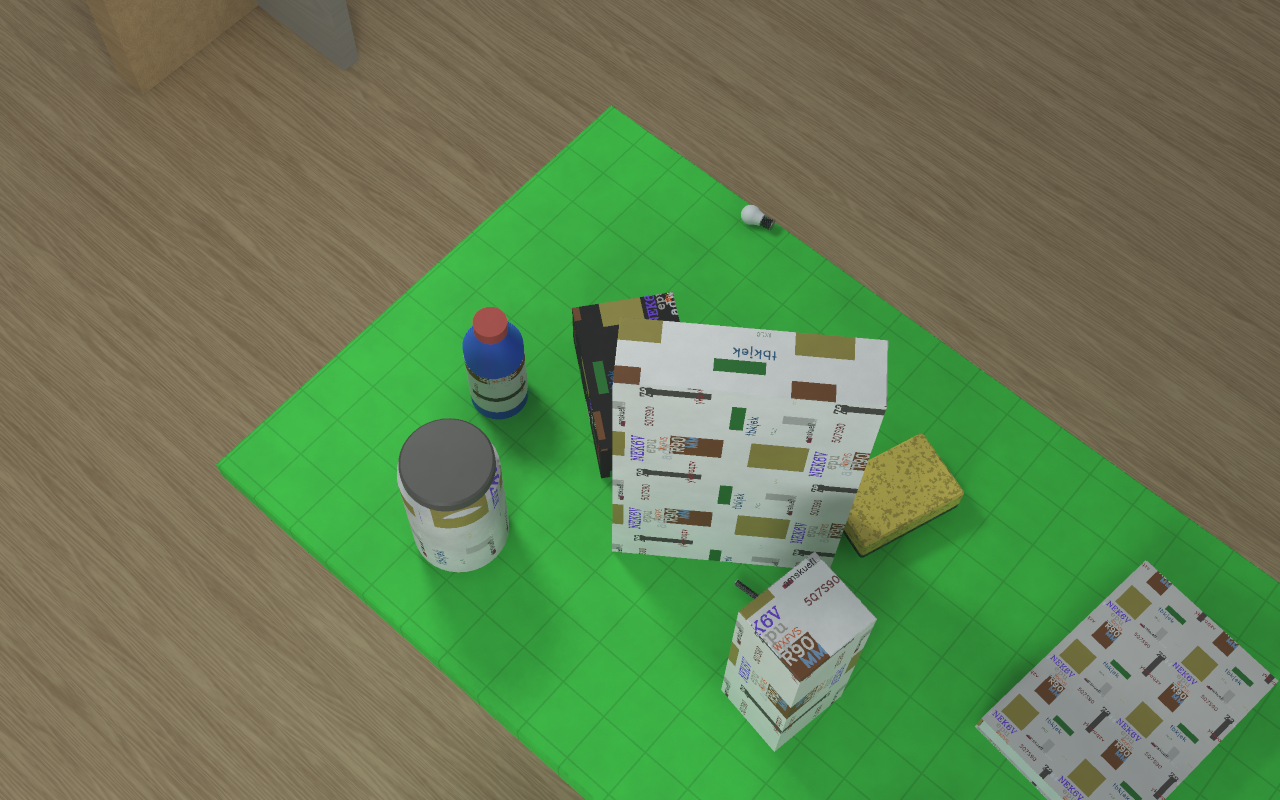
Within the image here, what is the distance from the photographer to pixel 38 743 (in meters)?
2.065

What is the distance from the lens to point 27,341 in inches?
92.08

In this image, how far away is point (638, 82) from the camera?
8.463 ft

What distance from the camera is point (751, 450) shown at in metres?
1.179

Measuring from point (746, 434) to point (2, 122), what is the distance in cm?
182.3

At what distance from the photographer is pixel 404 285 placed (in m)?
2.394

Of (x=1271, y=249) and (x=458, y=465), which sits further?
(x=1271, y=249)

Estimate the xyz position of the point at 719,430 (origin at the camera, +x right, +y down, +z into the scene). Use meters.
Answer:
(0.059, 0.023, 1.153)

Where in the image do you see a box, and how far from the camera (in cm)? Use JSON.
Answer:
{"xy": [740, 439], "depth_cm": 116.3}

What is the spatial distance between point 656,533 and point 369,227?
124.4 cm

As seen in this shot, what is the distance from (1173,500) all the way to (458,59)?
133.3cm

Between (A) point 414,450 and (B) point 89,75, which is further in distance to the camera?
(B) point 89,75

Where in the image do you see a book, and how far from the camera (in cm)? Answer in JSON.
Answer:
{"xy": [1127, 698], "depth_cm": 130.9}

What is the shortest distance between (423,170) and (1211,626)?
5.025 feet

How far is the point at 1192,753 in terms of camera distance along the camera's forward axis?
128.9cm

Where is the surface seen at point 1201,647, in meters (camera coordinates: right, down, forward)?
(0.480, 0.211, 1.331)

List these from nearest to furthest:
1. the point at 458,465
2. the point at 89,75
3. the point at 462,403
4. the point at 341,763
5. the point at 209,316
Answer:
the point at 458,465 → the point at 462,403 → the point at 341,763 → the point at 209,316 → the point at 89,75

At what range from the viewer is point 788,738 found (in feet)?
4.292

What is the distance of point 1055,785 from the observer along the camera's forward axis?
4.183ft
